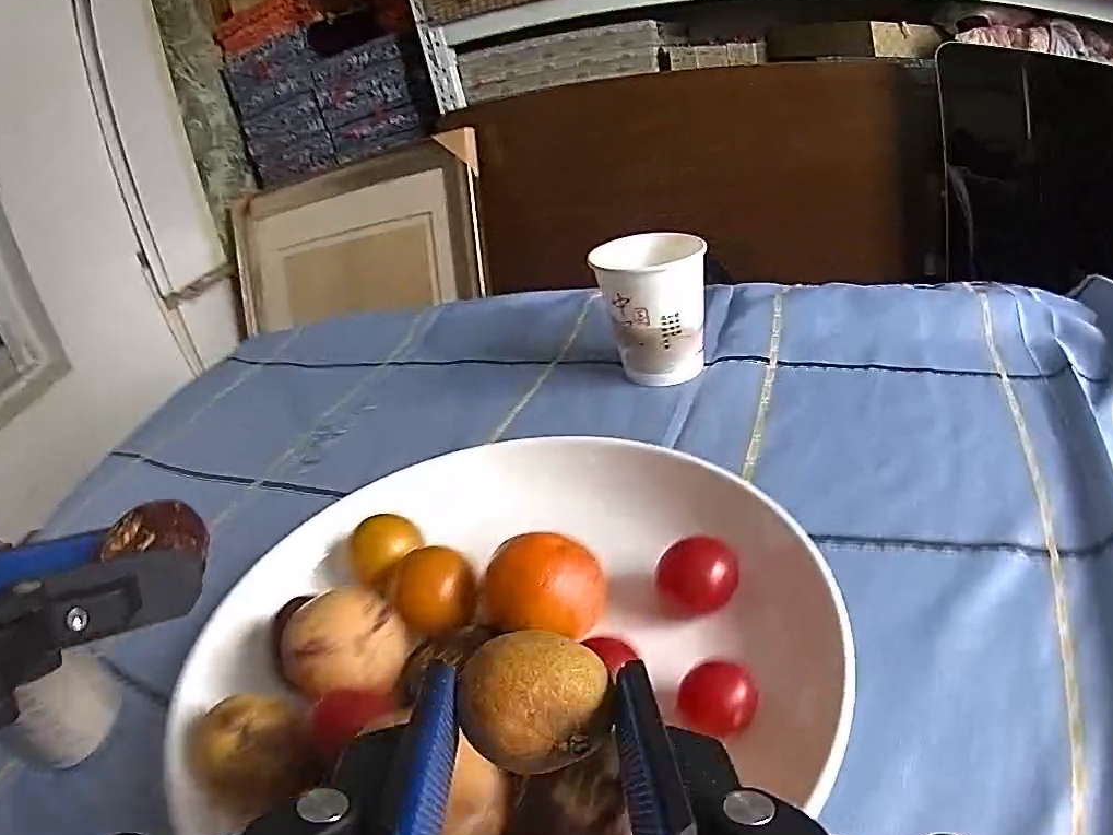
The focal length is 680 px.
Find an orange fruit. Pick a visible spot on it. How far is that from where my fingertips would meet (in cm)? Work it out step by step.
Where the fingertips would meet: pixel (544, 697), depth ≈ 12.9 cm
Orange fruit: pixel (543, 581), depth ≈ 24.3 cm
Ahead = object depth - fingertip depth = 24.3 - 12.9 = 11.4 cm
Right of the fingertips ≈ 0.1 cm
Down from the fingertips ≈ -1.1 cm
Distance = √(ahead² + right² + down²) = √(11.4² + 0.1² + (-1.1)²) = 11.5 cm
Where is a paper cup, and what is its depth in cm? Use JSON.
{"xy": [652, 275], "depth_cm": 37.1}
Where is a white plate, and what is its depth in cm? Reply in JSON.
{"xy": [622, 497], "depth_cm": 30.8}
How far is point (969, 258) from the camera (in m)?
0.898
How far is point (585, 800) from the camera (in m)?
0.155
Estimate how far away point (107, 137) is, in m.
1.096
